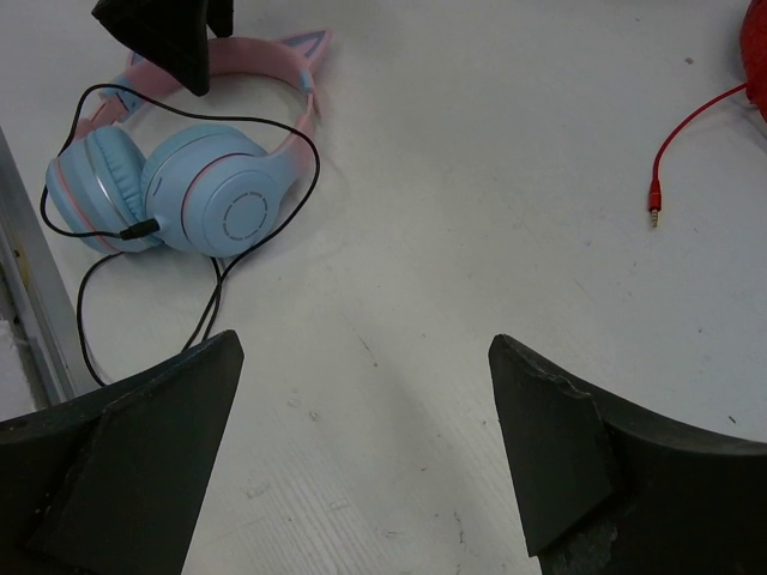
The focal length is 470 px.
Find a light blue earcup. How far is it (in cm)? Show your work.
Position in the image: (213, 192)
Edge pixels: (182, 249), (240, 132)
Size in the image = sqrt((240 - 182)^2 + (249 - 132)^2) = 131 px
Physical size: about 8.1 cm
Distance from the camera = focal length * physical size / size in the image = 470 * 8.1 / 131 = 29.1 cm
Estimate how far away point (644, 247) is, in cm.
30.0
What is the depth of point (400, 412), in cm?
27.7
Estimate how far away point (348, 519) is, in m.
0.258
